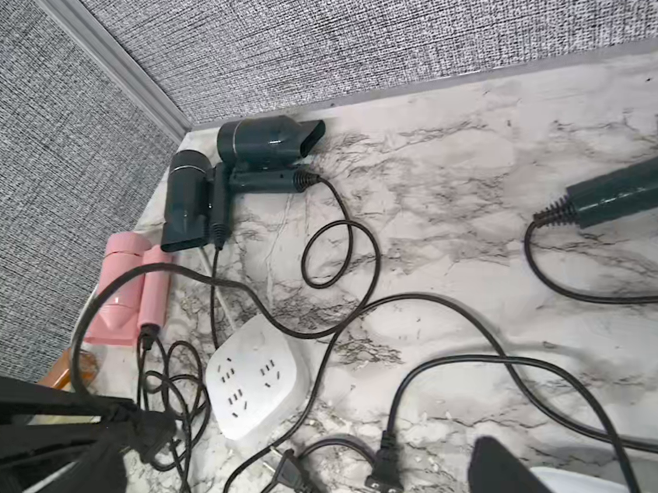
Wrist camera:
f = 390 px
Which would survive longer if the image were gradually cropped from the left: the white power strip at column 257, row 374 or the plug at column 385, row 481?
the plug

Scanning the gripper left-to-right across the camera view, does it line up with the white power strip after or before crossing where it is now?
before

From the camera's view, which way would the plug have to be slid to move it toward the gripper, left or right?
left

